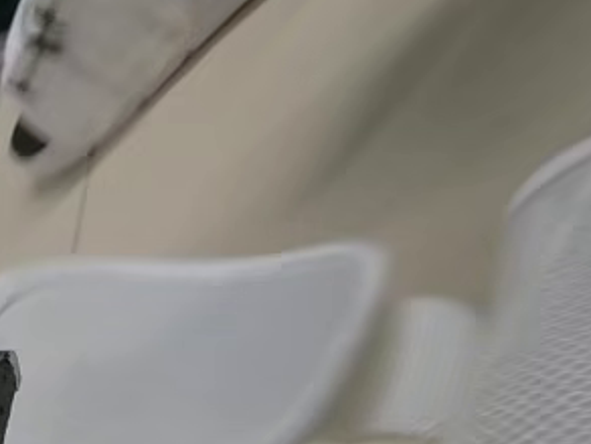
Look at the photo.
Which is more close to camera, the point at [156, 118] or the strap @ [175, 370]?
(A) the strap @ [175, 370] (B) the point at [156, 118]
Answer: (A)
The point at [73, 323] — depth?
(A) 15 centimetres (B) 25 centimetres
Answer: (A)
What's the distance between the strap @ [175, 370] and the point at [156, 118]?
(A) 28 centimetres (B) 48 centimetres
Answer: (A)
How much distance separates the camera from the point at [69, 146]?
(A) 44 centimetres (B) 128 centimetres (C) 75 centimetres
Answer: (A)
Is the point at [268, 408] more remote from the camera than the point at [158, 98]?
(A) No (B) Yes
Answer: (A)
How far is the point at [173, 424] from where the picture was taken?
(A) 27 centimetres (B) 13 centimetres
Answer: (B)
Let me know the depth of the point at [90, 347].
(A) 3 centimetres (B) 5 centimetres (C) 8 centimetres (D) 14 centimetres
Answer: (D)
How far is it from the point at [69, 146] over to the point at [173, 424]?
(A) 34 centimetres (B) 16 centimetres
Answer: (A)
